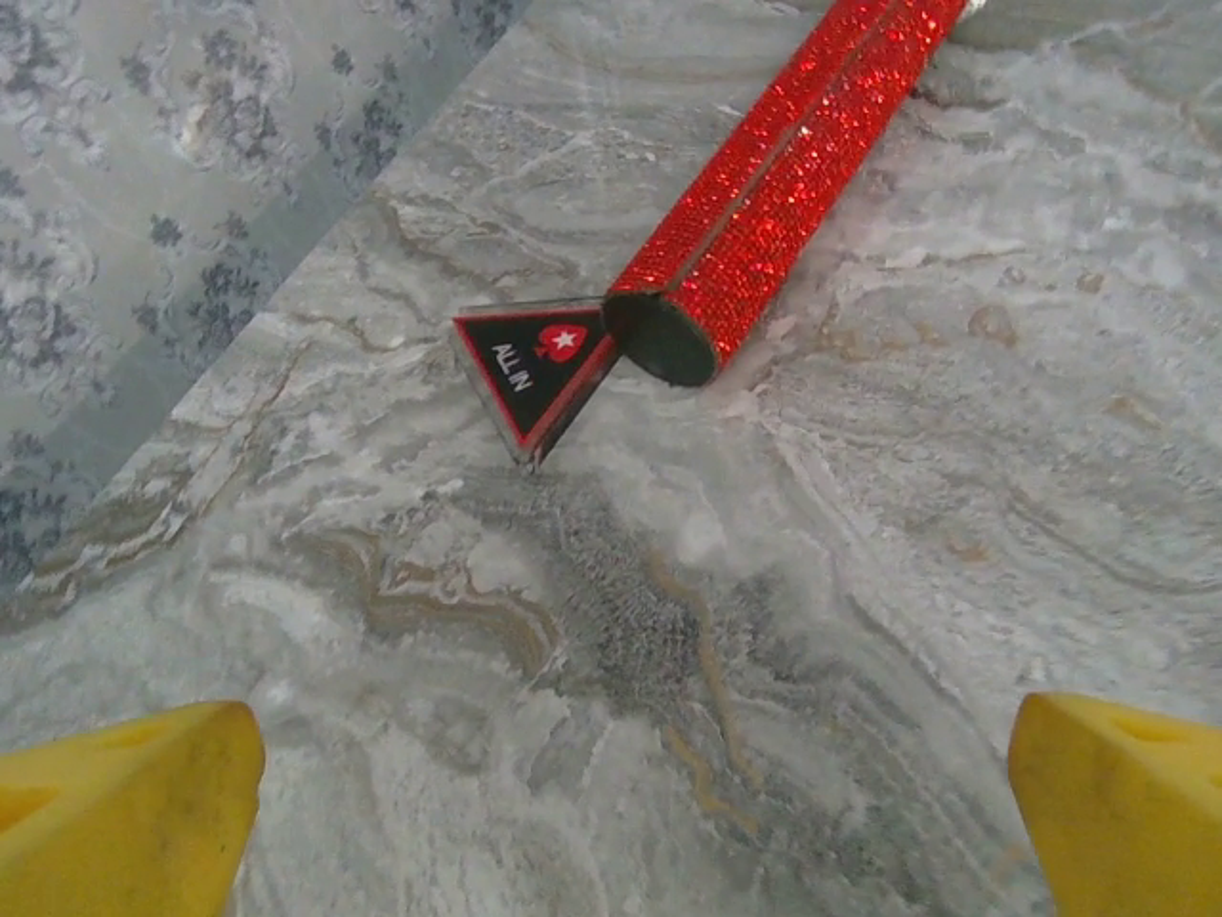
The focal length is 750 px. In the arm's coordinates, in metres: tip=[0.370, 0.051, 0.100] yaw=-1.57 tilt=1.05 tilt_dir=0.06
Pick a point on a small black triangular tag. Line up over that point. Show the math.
Small black triangular tag: at (535, 367)
Spot straight below the gripper: (671, 838)
Offset right in the picture ≈ -0.035 m
Offset up in the picture ≈ 0.125 m
Picture right, in the arm's axes = (cos(yaw), sin(yaw)) = (cos(-1.57), sin(-1.57)) = (0.001, -1.000)
Picture up, in the arm's axes = (-sin(yaw), cos(yaw)) = (1.000, 0.001)
Move = offset right × picture right + offset up × picture up = -0.035 × (0.001, -1.000) + 0.125 × (1.000, 0.001) = (0.125, 0.035) m
Goal = tip + move = (0.370, 0.051) + (0.125, 0.035) = (0.495, 0.086) m
Length of the move = √(0.125² + 0.035²) = 0.130 m
Lined up already (within 0.02 m)? 0.130 ≥ 0.02, so no
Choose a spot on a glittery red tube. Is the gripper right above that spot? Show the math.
Glittery red tube: at (793, 172)
Spot straight below the gripper: (671, 838)
Offset right in the picture ≈ 0.044 m
Offset up in the picture ≈ 0.163 m
Picture right, in the arm's axes = (cos(yaw), sin(yaw)) = (cos(-1.57), sin(-1.57)) = (0.001, -1.000)
Picture up, in the arm's axes = (-sin(yaw), cos(yaw)) = (1.000, 0.001)
Move = offset right × picture right + offset up × picture up = 0.044 × (0.001, -1.000) + 0.163 × (1.000, 0.001) = (0.163, -0.044) m
Goal = tip + move = (0.370, 0.051) + (0.163, -0.044) = (0.533, 0.007) m
Length of the move = √(0.163² + (-0.044)²) = 0.169 m
Lined up (within 0.02 m)? 0.169 ≥ 0.02, so no
